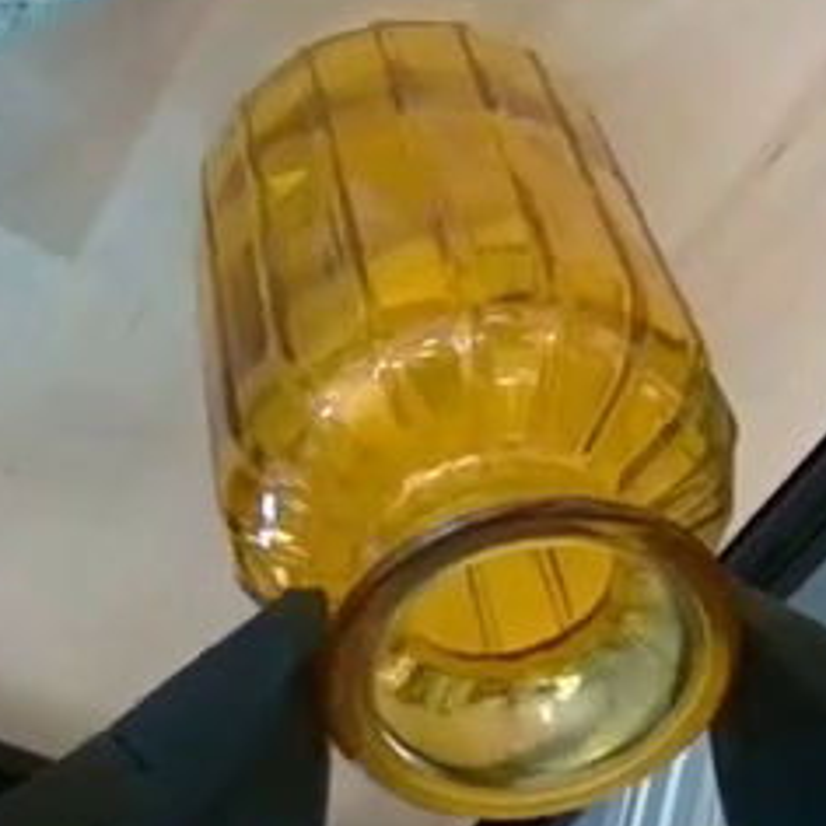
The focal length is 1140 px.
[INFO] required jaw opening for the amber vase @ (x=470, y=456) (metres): 0.050
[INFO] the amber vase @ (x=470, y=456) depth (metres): 0.102
